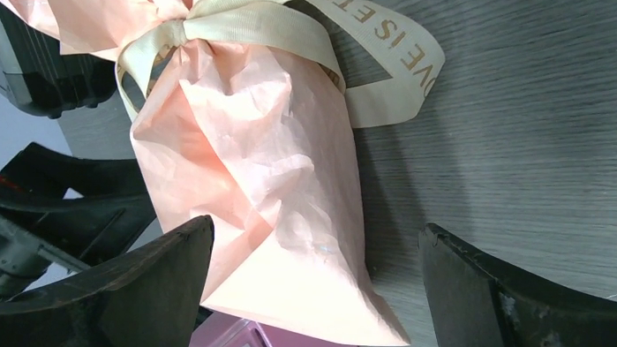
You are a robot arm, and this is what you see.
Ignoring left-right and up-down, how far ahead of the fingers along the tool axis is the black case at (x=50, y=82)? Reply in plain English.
Around 9.1 inches forward.

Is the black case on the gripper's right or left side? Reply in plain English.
It's left for the black case.

